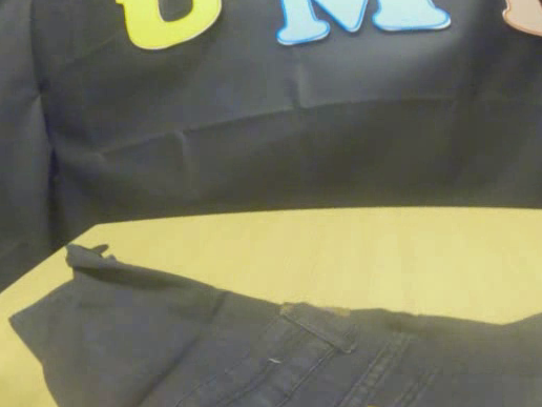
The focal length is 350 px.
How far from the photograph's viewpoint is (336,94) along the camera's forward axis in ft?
2.056

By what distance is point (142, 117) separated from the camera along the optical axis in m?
0.800

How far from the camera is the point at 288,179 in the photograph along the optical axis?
0.717 meters

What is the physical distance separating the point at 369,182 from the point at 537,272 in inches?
15.72

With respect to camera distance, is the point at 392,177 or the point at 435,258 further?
the point at 392,177

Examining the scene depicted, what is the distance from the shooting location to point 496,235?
0.404m

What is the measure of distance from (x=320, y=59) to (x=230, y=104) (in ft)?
0.730

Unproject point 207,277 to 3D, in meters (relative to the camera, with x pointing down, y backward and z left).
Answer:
(0.110, -0.435, 0.086)

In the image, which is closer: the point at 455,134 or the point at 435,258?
the point at 435,258

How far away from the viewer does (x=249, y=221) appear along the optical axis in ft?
1.984

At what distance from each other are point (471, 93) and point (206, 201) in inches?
25.46

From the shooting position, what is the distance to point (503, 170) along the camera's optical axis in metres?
0.555

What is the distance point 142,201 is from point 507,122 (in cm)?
90.2

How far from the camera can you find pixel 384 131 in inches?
24.23

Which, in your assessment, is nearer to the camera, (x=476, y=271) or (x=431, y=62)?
(x=476, y=271)

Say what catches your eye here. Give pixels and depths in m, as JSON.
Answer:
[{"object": "pale worktop", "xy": [394, 255], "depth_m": 0.405}]

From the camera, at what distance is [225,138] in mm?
740

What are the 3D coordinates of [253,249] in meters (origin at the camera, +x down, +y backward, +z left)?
(0.077, -0.492, 0.026)
